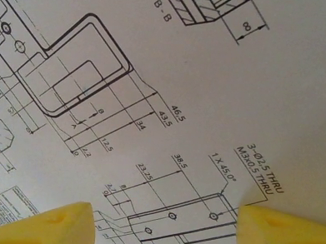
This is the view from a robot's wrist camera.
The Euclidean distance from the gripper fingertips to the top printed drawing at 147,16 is 57 millimetres.
